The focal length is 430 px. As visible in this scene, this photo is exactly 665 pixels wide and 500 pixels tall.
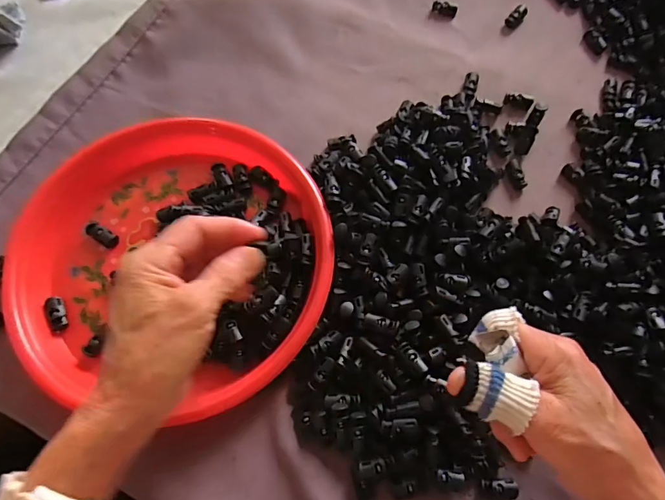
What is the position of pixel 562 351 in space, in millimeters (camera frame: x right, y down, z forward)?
(126, 56, 228)

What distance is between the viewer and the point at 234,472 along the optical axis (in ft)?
1.08

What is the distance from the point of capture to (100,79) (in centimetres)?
45.3

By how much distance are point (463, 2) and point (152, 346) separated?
482 millimetres

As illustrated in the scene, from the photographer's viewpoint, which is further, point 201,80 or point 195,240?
point 201,80

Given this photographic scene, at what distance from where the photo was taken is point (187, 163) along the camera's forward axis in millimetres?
418

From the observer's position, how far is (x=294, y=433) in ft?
1.08

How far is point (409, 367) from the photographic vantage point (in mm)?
319

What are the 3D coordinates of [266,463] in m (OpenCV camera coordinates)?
(-0.049, 0.163, 0.329)

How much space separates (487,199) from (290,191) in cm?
18.2

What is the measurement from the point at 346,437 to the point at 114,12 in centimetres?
49.9

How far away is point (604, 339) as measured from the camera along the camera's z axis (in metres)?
0.31

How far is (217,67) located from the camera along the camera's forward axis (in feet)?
1.49

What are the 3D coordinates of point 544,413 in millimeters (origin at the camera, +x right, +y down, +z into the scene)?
(108, 83, 211)

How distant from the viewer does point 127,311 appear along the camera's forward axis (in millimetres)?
229

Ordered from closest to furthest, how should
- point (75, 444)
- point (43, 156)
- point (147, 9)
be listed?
1. point (75, 444)
2. point (43, 156)
3. point (147, 9)

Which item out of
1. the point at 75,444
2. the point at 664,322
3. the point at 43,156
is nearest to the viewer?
the point at 75,444

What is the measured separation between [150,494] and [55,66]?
16.72 inches

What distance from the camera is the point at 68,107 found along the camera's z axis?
1.453 feet

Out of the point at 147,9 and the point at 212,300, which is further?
the point at 147,9

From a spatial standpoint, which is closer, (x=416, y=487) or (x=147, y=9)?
(x=416, y=487)

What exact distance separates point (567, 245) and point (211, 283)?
0.28m

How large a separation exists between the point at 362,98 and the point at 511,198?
0.583 ft
